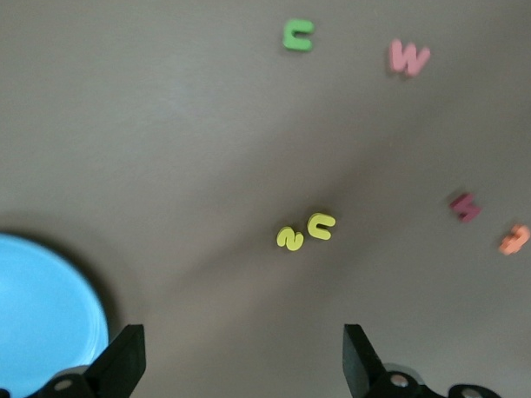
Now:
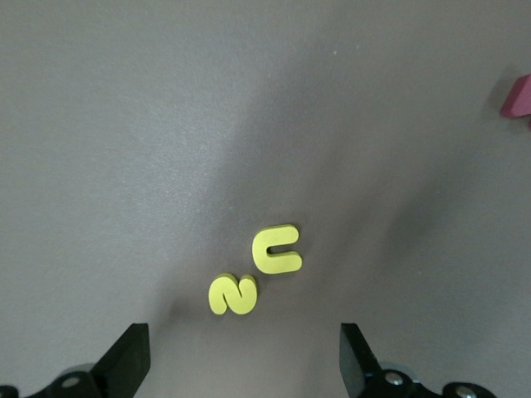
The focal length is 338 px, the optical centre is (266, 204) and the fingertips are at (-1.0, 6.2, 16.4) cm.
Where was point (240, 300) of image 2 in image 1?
[293, 243]
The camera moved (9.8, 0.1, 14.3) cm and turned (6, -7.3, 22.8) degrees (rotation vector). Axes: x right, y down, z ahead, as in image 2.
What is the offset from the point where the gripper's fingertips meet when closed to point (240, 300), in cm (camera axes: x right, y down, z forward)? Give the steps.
In image 1: (293, 243)
Lens distortion: small
Corrected for the turn = (293, 243) rotated by (-6, 7.3, -22.8) degrees = (357, 257)
Parallax in x = 357 - 240 = 117 px
Pixels from centre = 357 - 266 = 91 px
Depth = (focal length · move right - pixels from centre · move ahead) / parallax = (338 · 9.8 - 91 · 14.3) / 117 = (3312.4 - 1301.3) / 117 = 2011.1 / 117 = 17.2 cm
Right of the camera = (x - centre x) · depth / focal length = (240 - 266) · 17.2 / 338 = -1.3 cm
Down from the camera = (y - centre y) · depth / focal length = (300 - 204) · 17.2 / 338 = 4.9 cm
Offset = (right, down, depth) - fingertips = (-1.3, 4.9, 17.2) - (-1.0, 6.2, 16.4) = (-0.3, -1.3, 0.8) cm
Between the fingers? maybe
